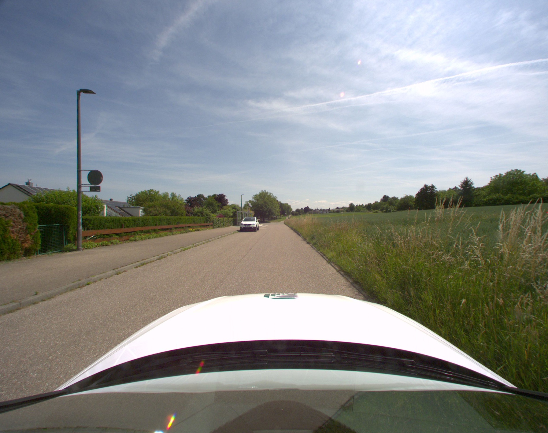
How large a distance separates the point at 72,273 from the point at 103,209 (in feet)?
25.7

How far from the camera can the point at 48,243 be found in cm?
764

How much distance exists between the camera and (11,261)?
6.14 meters

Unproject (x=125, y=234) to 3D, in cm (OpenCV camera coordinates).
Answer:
(-799, 98, 1074)

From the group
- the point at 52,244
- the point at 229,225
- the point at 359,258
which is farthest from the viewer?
the point at 229,225

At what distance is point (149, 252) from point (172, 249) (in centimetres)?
94

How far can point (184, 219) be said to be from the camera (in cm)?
1764

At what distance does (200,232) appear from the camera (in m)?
18.2

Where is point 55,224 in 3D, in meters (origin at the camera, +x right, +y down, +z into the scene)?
(-8.38, 0.35, 7.71)

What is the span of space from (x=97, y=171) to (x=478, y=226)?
1303 centimetres

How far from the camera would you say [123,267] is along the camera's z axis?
19.1 ft

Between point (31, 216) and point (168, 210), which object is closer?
point (31, 216)

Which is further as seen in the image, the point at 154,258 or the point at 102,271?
the point at 154,258

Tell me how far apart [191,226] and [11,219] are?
13.0 m

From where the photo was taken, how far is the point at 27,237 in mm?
6552

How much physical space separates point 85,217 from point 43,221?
1348mm

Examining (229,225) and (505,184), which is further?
(505,184)

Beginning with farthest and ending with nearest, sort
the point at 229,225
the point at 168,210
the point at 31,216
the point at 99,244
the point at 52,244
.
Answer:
the point at 229,225
the point at 168,210
the point at 99,244
the point at 52,244
the point at 31,216

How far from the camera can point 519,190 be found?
67.3m

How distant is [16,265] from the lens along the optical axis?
18.8 feet

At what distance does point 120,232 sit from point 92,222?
1.63m

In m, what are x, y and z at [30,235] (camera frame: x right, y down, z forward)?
(-7.97, 0.63, 6.61)

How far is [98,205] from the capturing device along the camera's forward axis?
11.1 m
